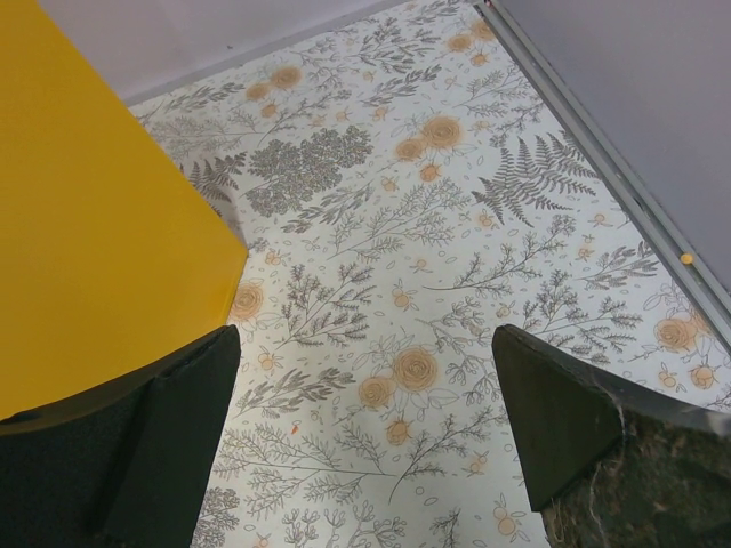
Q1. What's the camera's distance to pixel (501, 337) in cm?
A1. About 14.4 cm

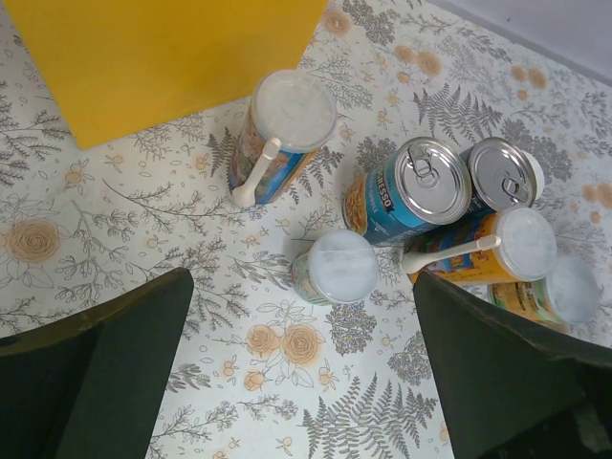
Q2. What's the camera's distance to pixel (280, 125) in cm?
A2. About 26.6 cm

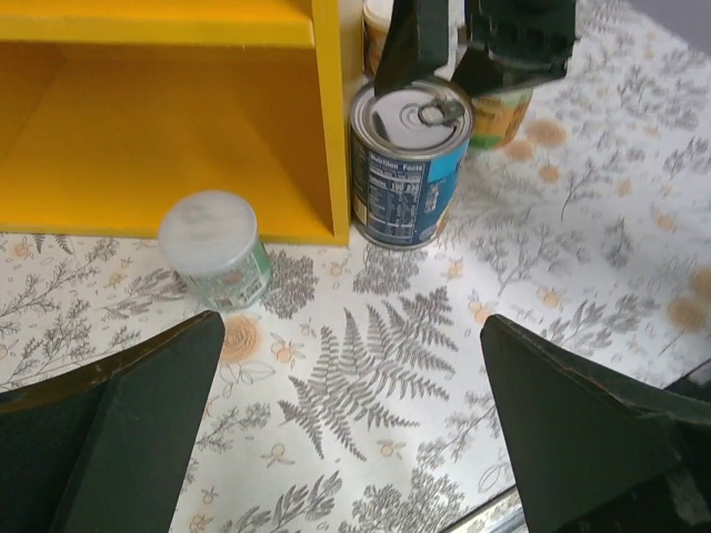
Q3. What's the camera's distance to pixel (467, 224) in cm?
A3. About 37.9 cm

